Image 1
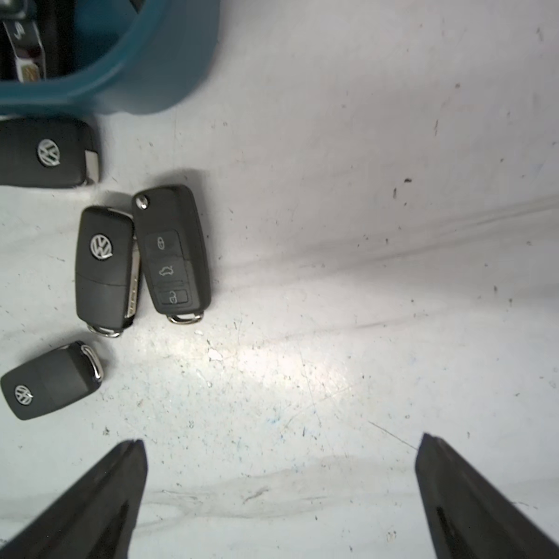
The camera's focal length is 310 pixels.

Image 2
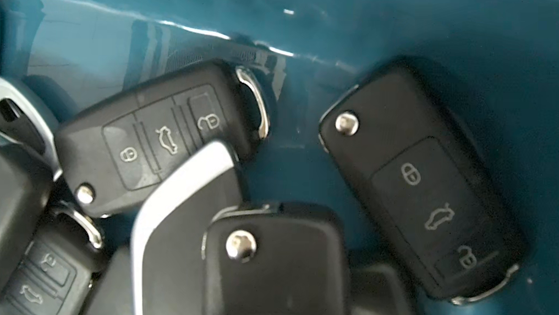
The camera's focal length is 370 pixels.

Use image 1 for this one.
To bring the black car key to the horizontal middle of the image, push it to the right.
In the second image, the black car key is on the right.
